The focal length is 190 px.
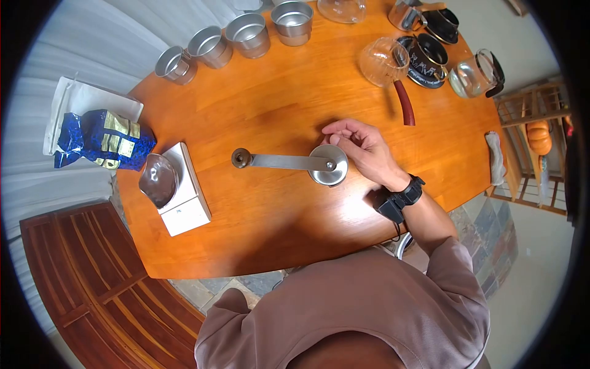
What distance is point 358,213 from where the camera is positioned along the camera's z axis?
13.42 inches

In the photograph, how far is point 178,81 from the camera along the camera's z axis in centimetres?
33.3

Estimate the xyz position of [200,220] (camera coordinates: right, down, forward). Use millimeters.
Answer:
(-187, 86, 356)

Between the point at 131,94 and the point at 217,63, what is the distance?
329mm

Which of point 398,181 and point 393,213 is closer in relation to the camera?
point 398,181

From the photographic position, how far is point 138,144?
329mm

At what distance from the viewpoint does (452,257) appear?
0.202 meters

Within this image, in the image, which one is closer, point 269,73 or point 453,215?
point 269,73

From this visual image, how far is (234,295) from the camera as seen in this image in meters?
0.311

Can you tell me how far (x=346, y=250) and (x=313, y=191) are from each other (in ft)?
0.452

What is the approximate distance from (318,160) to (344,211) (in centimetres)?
15.7

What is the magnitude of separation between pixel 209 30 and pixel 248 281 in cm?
135.2

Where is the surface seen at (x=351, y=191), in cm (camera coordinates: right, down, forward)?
(11.5, 2.3, 34.3)

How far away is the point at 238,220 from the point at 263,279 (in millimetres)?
994

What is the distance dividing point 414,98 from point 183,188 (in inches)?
20.67

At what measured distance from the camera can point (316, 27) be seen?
1.042ft

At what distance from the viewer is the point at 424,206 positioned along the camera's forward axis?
265mm

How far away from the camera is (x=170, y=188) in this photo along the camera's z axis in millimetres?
342

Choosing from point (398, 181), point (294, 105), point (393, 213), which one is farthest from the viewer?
point (294, 105)

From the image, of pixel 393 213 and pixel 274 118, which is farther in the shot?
pixel 274 118

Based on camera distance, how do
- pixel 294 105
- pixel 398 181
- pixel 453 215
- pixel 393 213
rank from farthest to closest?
pixel 453 215, pixel 294 105, pixel 393 213, pixel 398 181

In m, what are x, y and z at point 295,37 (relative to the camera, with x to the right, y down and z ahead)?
(0.011, -0.290, 0.310)

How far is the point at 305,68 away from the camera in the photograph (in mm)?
335
